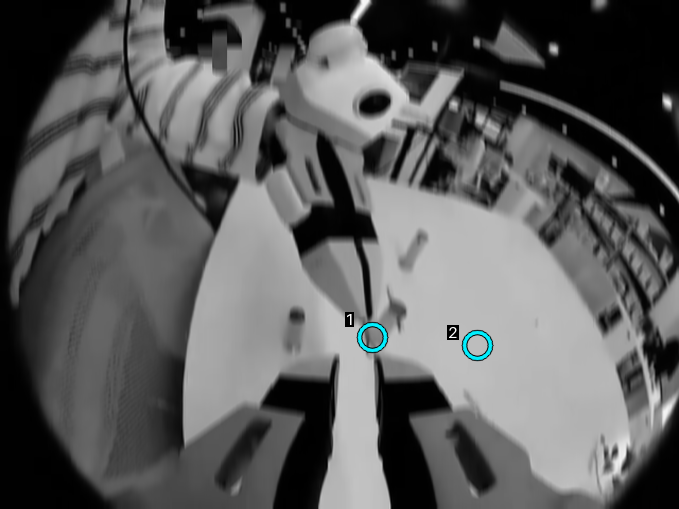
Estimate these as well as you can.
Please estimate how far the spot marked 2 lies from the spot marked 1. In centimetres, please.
Approx. 17.1 centimetres.
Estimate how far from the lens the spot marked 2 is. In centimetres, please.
Approx. 27.2 centimetres.
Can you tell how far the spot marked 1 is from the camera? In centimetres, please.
Approx. 23.3 centimetres.
